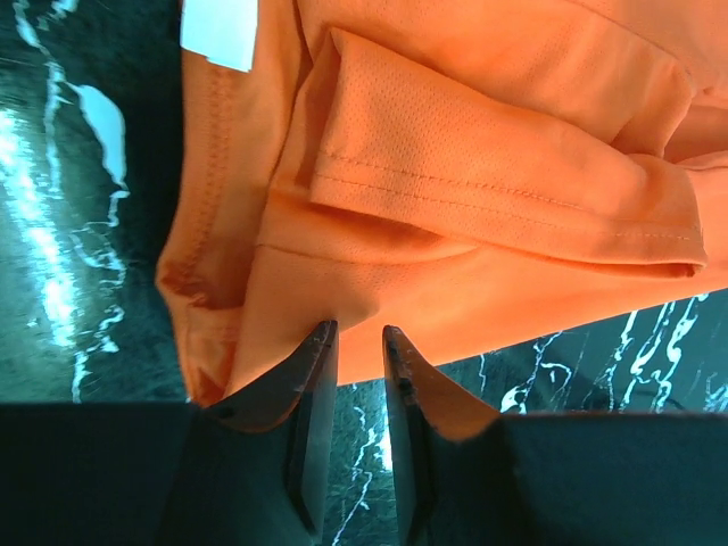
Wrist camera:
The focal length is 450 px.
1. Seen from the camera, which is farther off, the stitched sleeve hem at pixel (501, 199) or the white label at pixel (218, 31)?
It's the stitched sleeve hem.
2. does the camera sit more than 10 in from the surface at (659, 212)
No
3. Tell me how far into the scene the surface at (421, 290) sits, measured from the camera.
That's 6.6 in.
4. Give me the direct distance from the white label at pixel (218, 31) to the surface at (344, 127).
~1.6 in
